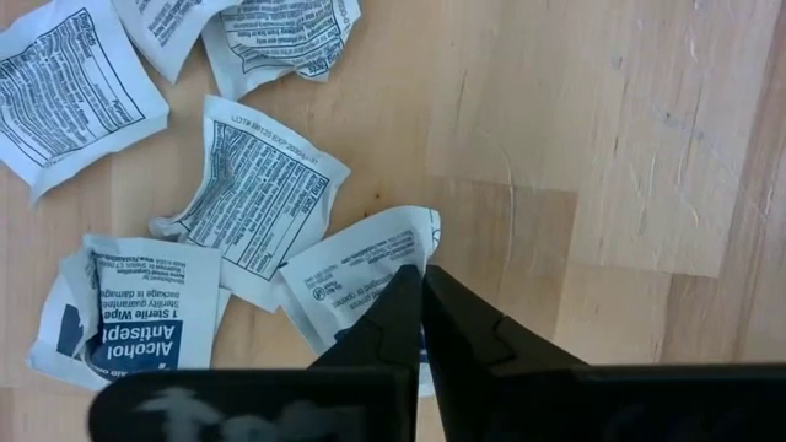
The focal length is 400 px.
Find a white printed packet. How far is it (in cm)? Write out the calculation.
Location: (272, 38)
Endpoints: (209, 57), (352, 26)
Apparent size = √((352 − 209)² + (57 − 26)²) = 146 px
Actual size ≈ 3.9 cm
Depth = focal length × actual size ÷ apparent size = 400 × 3.9 ÷ 146 = 10.7 cm
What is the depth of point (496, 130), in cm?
10.9
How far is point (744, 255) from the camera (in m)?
0.112
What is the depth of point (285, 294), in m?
0.113
